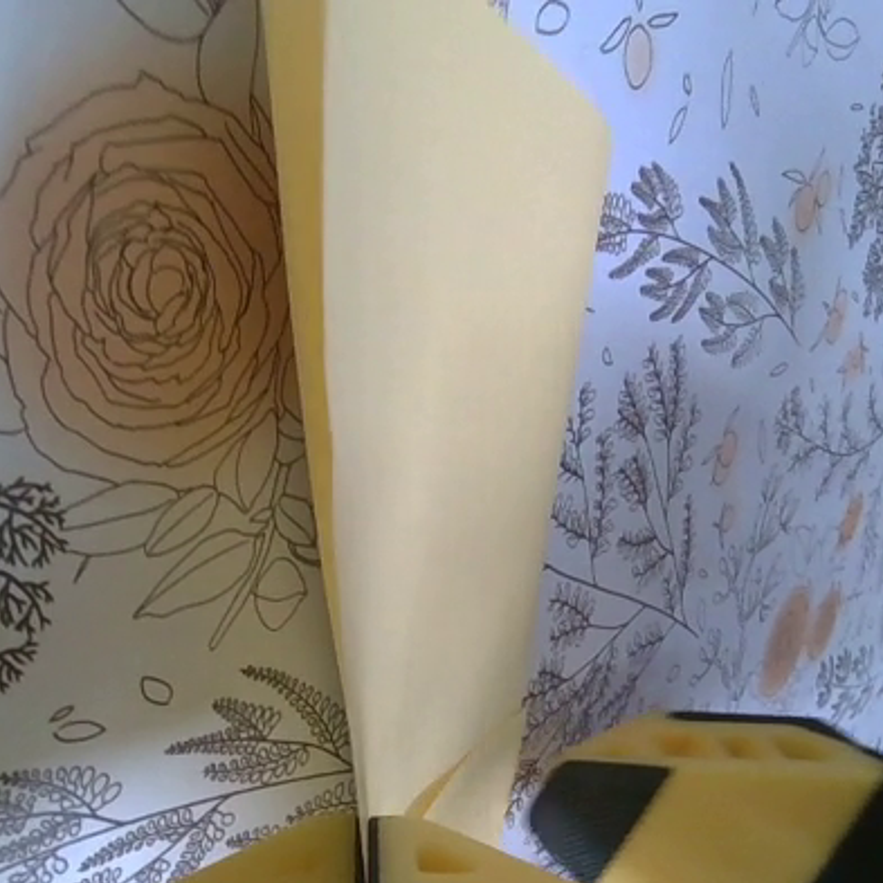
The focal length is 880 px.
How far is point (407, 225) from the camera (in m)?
0.108
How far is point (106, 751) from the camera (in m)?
0.102
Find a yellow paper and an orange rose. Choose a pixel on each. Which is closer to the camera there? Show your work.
Yellow paper: at (439, 156), depth ≈ 10.9 cm
Orange rose: at (133, 234), depth ≈ 8.8 cm
Compare the depths: 8.8 < 10.9
Answer: orange rose
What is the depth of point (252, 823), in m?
0.123
